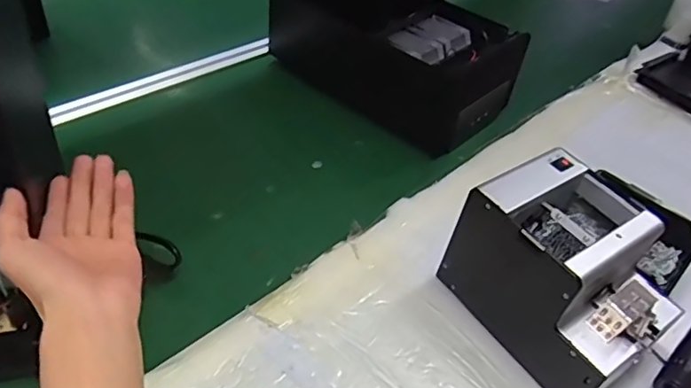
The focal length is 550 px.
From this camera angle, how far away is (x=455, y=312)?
587 mm

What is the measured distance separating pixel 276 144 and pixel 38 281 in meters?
0.46

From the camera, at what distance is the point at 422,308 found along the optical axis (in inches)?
22.93

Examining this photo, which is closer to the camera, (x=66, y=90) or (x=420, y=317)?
(x=420, y=317)

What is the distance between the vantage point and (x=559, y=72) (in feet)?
4.30

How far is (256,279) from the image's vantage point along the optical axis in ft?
1.98

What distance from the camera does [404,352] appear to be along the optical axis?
54.6 centimetres

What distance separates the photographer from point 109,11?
0.96 metres

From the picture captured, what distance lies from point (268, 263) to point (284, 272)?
24 mm

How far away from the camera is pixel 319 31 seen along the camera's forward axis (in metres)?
0.82

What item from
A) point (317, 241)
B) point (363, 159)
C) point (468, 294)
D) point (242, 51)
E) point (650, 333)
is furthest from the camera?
point (242, 51)

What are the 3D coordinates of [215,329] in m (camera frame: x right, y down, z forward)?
(-0.126, 0.131, 0.539)

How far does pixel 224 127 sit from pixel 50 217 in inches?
14.59

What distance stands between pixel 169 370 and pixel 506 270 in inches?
12.57

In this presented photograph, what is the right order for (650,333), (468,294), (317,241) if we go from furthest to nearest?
(317,241) > (468,294) > (650,333)

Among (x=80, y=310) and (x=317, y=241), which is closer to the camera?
(x=80, y=310)

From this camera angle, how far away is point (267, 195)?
2.306 ft

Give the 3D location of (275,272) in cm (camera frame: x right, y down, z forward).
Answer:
(-7.8, 8.5, 60.9)

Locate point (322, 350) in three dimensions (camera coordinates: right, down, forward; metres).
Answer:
(-0.023, 0.147, 0.531)

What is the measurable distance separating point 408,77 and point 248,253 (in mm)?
323

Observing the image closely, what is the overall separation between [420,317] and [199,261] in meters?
0.25

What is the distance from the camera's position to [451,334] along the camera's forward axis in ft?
1.86
